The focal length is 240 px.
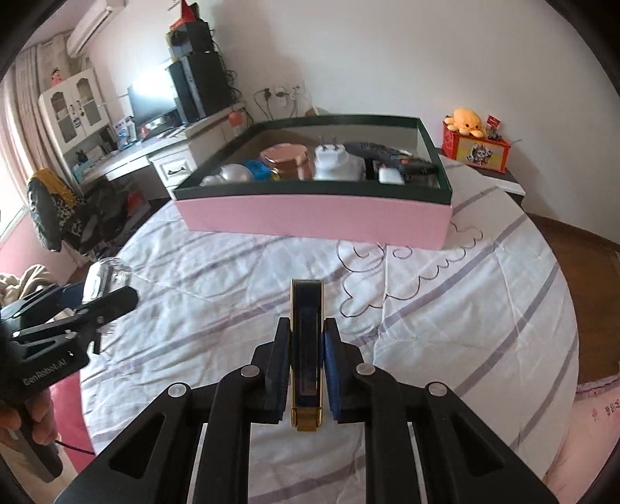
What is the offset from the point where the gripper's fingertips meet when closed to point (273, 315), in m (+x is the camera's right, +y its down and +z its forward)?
(-0.024, -0.001, 0.039)

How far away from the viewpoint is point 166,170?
3.123ft

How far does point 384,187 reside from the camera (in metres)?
0.16

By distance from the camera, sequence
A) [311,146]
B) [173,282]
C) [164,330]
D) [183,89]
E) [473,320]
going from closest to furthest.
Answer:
[473,320] < [164,330] < [173,282] < [311,146] < [183,89]

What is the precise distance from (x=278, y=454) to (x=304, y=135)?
0.41m

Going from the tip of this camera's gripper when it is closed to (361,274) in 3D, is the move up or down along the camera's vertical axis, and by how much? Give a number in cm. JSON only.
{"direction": "up", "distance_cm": 3.0}

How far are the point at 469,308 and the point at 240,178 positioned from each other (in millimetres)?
253

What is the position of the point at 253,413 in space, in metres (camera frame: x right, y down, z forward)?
(-0.016, 0.045, 0.062)

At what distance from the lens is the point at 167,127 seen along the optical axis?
111.2cm

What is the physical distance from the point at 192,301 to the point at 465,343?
212 millimetres

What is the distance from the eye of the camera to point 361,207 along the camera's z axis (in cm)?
17.8

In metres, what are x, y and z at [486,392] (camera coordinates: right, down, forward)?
(0.109, 0.076, 0.097)

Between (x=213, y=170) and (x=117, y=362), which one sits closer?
(x=117, y=362)

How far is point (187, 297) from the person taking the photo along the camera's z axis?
0.19 metres

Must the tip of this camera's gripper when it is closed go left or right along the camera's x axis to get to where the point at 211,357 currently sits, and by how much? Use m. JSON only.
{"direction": "left", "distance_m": 0.067}

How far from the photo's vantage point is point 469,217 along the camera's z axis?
19.9 cm

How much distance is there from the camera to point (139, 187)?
1.88 meters

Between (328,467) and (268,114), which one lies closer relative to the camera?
(328,467)

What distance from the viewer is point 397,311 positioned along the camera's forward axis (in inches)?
5.97

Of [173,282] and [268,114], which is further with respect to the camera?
[268,114]

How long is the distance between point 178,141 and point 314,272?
3.232 feet

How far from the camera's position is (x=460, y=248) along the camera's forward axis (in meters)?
0.18

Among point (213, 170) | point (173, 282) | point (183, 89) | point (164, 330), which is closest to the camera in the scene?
point (164, 330)

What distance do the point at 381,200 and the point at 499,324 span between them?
0.13 m

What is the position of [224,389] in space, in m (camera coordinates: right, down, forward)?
(-0.025, 0.038, 0.064)

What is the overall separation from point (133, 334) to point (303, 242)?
0.18 m

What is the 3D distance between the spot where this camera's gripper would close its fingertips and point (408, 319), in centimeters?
6.9
